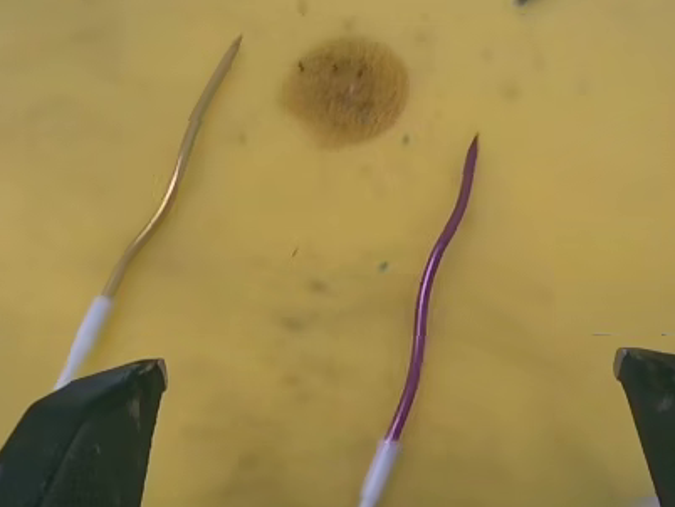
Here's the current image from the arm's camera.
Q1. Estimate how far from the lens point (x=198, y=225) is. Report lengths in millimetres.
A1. About 185 mm from the camera.

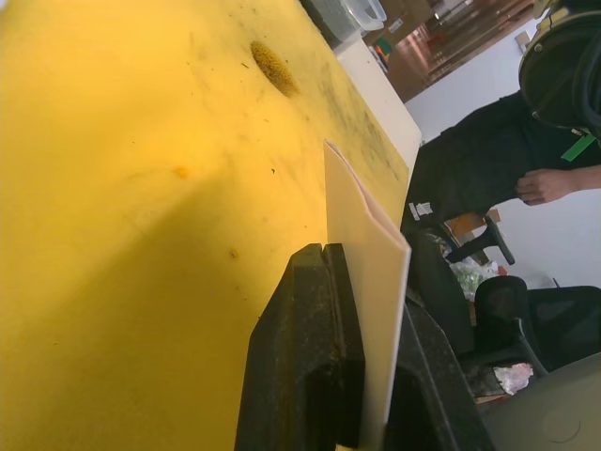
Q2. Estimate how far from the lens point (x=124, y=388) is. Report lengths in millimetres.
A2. About 92 mm from the camera.

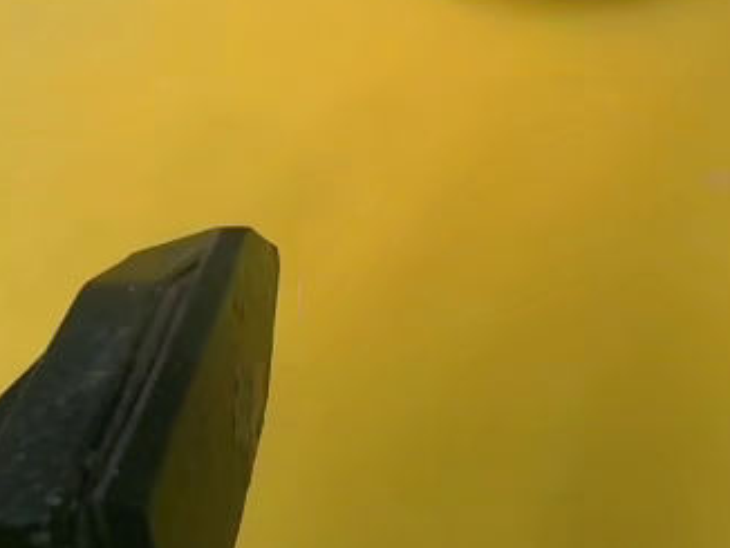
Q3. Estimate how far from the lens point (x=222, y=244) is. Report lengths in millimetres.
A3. About 85 mm from the camera.

